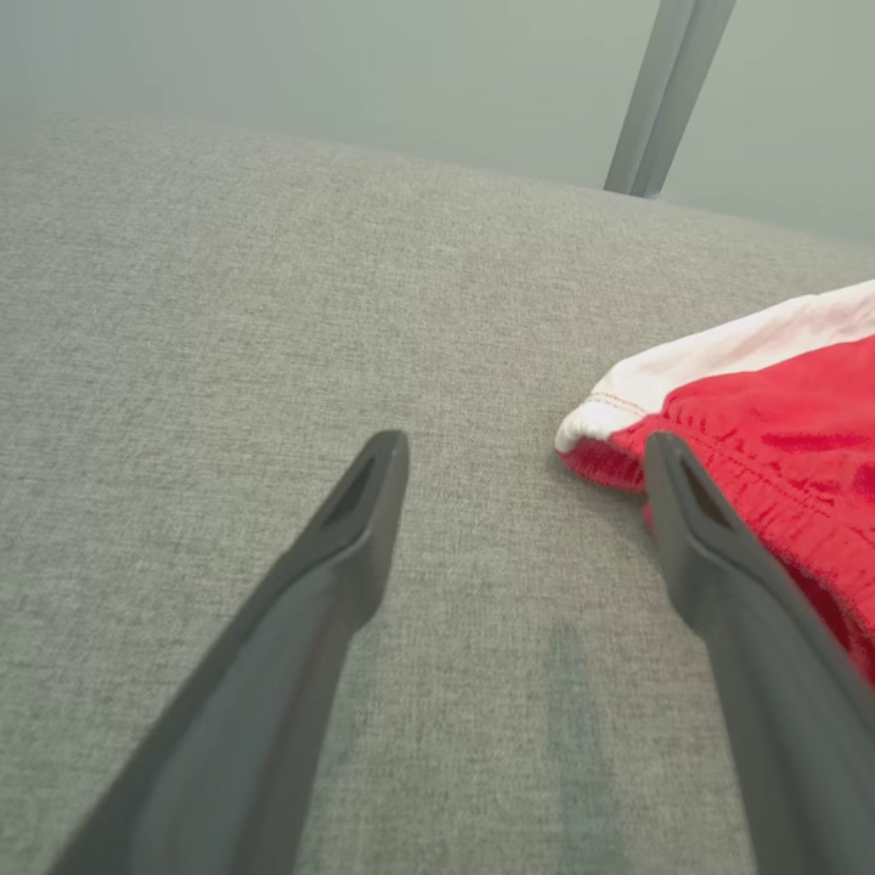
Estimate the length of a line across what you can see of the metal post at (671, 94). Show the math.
Actual span ≈ 6.1 cm
Edge pixels: (636, 81), (694, 104)
Span in pixels = √((694 - 636)² + (104 - 81)²) = 62 px
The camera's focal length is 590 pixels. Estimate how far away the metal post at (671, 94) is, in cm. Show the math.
Distance from the camera = focal length · actual span / span in pixels = 590 · 6.1 / 62 = 58.0 cm
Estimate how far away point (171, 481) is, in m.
0.142
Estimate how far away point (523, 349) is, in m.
0.202
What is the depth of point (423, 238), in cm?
23.8
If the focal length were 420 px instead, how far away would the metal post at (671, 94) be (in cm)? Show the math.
Distance from the camera = focal length · actual span / span in pixels = 420 · 6.1 / 62 = 41.3 cm
